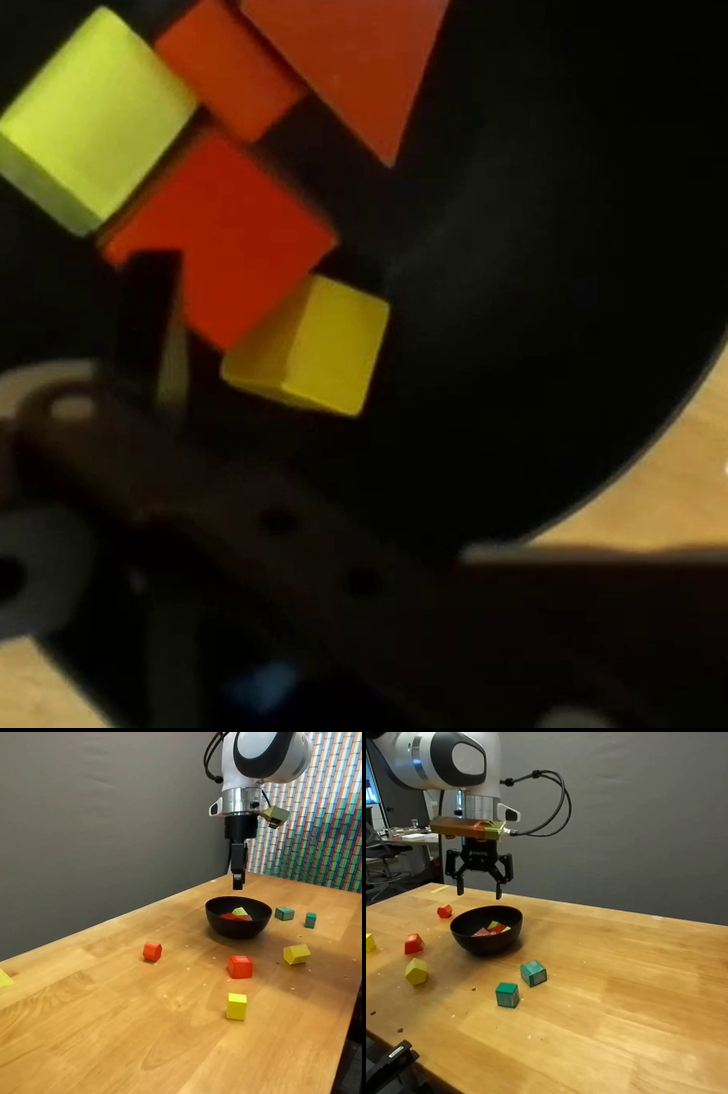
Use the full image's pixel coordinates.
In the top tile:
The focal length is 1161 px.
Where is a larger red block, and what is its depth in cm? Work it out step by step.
Location: (228, 239)
Opposite edges: (152, 182), (282, 298)
Size in the image = √((282 - 152)² + (298 - 182)²) = 174 px
Physical size ≈ 3.7 cm
Distance = focal length · physical size / size in the image = 1161 · 3.7 / 174 = 24.7 cm
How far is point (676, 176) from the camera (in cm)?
24.6
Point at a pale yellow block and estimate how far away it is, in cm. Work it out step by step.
Location: (94, 119)
Opposite edges: (29, 198), (155, 54)
Size in the image = √((155 - 29)² + (198 - 54)²) = 191 px
Physical size ≈ 4.0 cm
Distance = focal length · physical size / size in the image = 1161 · 4.0 / 191 = 24.3 cm
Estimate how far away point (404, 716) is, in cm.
7.2
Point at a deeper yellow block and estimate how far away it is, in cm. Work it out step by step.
Location: (314, 348)
Opposite edges: (287, 404), (326, 277)
Size in the image = √((326 - 287)² + (404 - 277)²) = 133 px
Physical size ≈ 2.9 cm
Distance = focal length · physical size / size in the image = 1161 · 2.9 / 133 = 25.3 cm
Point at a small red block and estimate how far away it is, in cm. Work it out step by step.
Location: (228, 64)
Opposite edges: (179, 16), (276, 121)
Size in the image = √((276 - 179)² + (121 - 16)²) = 143 px
Physical size ≈ 2.8 cm
Distance = focal length · physical size / size in the image = 1161 · 2.8 / 143 = 22.7 cm
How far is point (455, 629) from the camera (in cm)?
7.6
